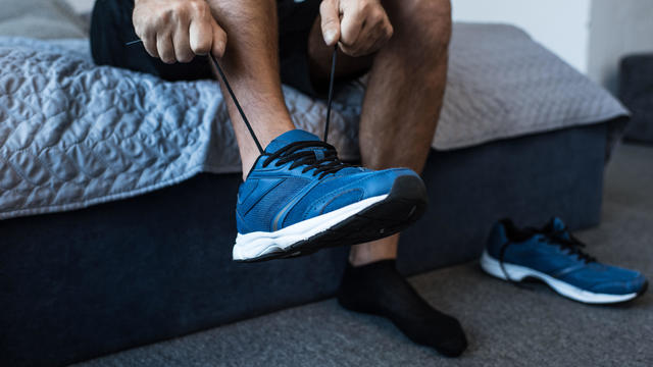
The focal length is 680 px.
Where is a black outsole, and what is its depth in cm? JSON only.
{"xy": [365, 222], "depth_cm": 81.1}
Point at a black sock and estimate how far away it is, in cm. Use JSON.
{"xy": [400, 306], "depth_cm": 111.0}
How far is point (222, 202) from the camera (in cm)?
118.7
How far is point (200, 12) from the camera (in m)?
0.893
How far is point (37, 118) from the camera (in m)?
1.040
